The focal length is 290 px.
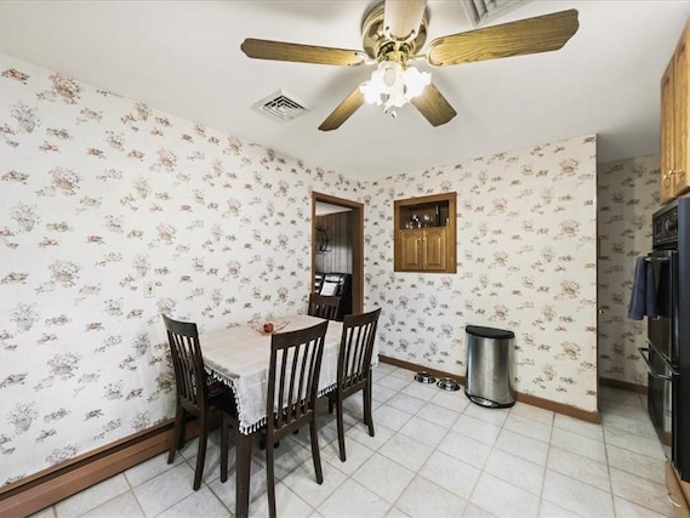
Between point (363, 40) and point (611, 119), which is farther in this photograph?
point (611, 119)

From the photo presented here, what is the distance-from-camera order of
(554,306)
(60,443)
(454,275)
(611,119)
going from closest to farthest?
(60,443) → (611,119) → (554,306) → (454,275)

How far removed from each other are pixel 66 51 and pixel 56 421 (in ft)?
6.49

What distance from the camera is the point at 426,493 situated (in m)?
1.63

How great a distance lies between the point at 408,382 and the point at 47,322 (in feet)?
9.65

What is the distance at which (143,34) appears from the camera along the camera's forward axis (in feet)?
4.23

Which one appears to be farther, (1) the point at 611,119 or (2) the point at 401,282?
(2) the point at 401,282

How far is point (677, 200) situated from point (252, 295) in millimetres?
2705

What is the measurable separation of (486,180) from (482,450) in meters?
2.31

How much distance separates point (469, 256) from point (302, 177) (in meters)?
1.92

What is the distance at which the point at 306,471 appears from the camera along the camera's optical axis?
176 cm

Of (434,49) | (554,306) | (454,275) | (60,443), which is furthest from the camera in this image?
(454,275)

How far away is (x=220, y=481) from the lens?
1.65m

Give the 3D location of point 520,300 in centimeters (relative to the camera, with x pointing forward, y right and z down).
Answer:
(271, 161, 38)

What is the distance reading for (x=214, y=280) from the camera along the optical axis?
2.26m

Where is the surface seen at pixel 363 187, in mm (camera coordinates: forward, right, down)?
(3812, 230, -950)

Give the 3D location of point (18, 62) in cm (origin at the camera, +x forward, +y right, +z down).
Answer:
(144, -172, -104)

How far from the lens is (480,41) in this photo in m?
1.08

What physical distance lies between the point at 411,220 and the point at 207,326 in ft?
8.29

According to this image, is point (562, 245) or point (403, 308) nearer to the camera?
point (562, 245)

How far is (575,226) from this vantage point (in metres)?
2.47

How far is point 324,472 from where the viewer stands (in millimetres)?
1757

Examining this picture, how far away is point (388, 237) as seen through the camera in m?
3.60
